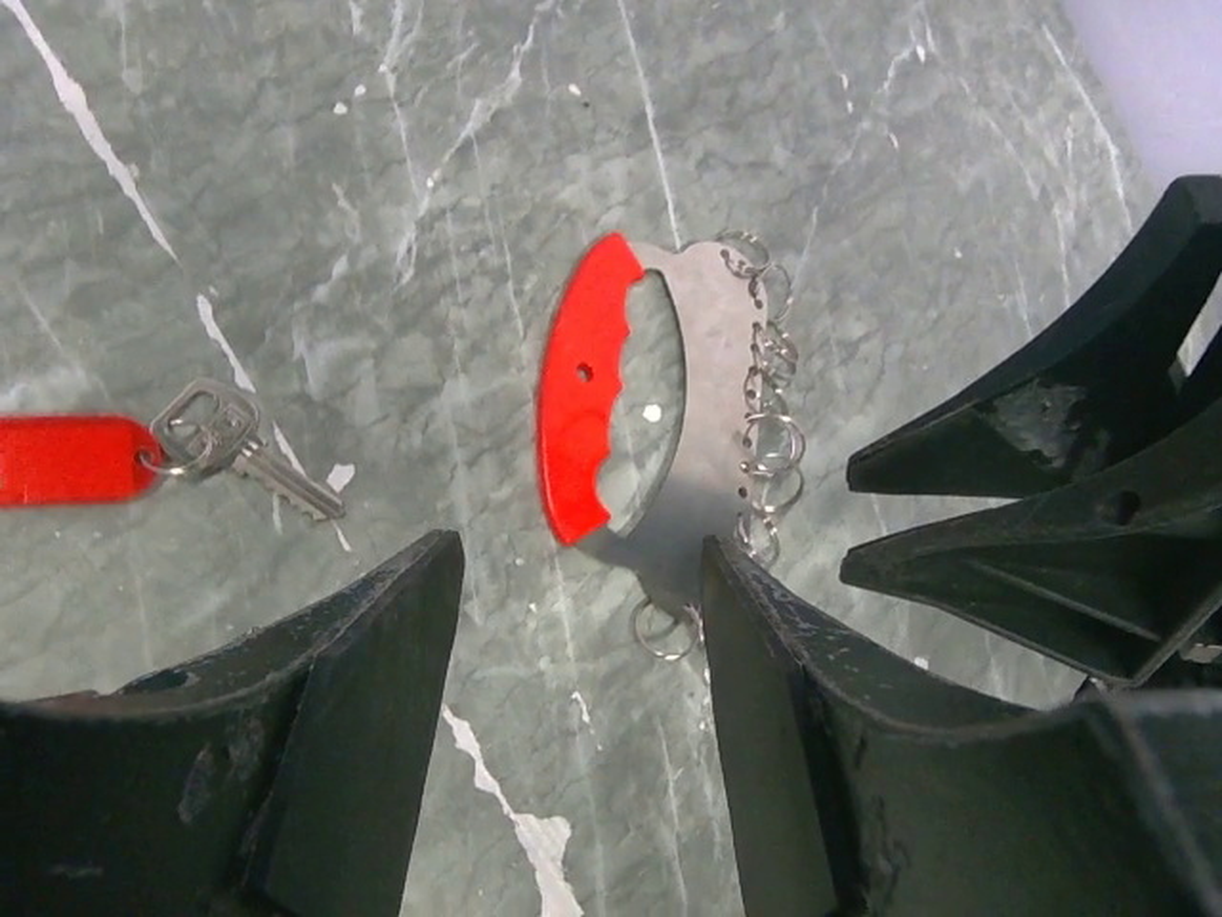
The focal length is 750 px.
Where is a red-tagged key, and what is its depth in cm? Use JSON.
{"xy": [58, 459], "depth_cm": 18.1}
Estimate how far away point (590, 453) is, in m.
0.254
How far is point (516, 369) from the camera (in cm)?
25.1
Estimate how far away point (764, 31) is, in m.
0.352
